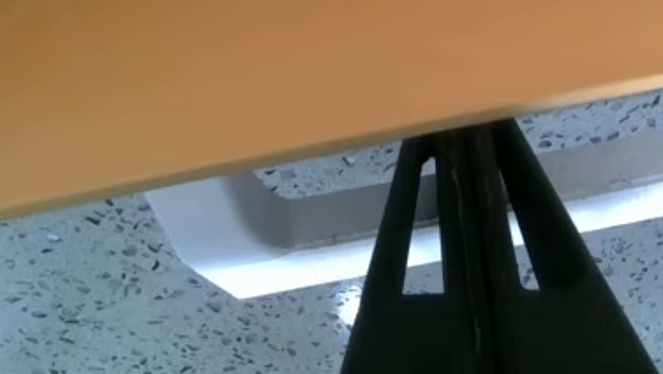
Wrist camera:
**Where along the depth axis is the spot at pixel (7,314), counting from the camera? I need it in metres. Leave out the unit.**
0.172

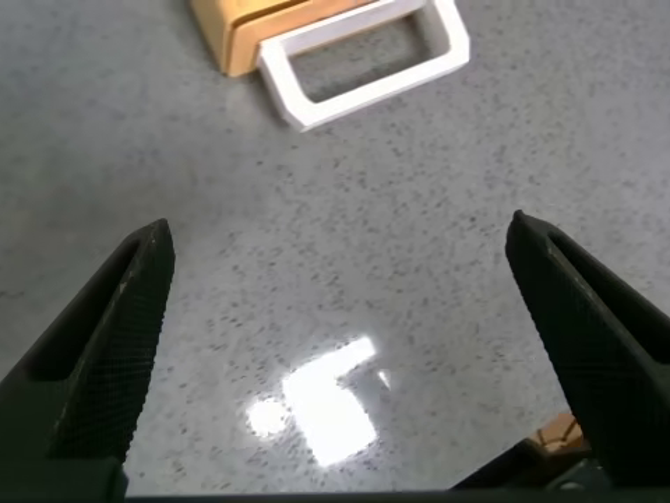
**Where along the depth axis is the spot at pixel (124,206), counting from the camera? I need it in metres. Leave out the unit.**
0.294

